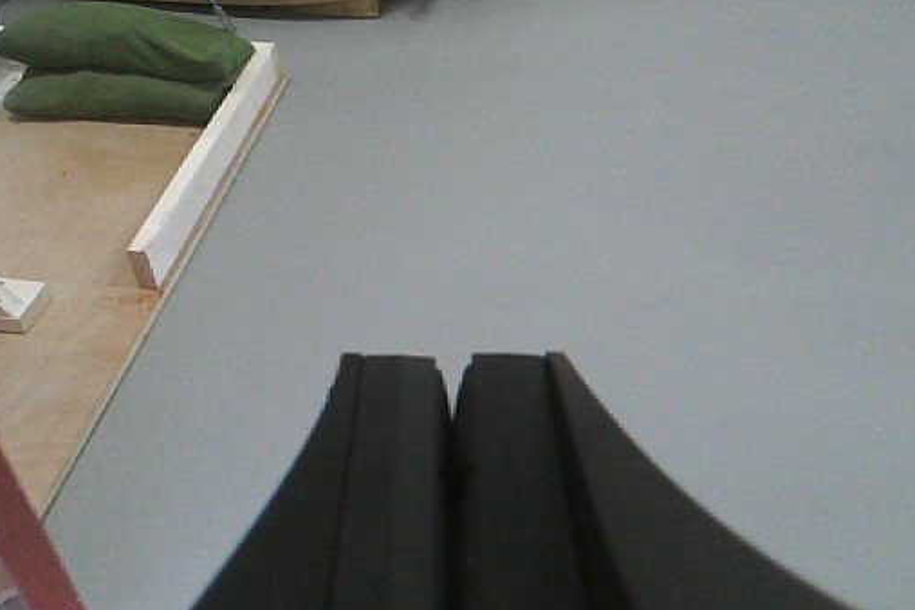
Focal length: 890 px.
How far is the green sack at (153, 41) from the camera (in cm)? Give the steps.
Actual span ≈ 48.2 cm
Opposite edges: (2, 29), (253, 50)
Span in pixels = √((253 − 2)² + (50 − 29)²) = 252 px
Depth = focal length × actual span ÷ span in pixels = 890 × 48.2 ÷ 252 = 170.2 cm
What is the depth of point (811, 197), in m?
1.60
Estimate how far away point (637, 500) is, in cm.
10.3
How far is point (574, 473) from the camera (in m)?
0.11
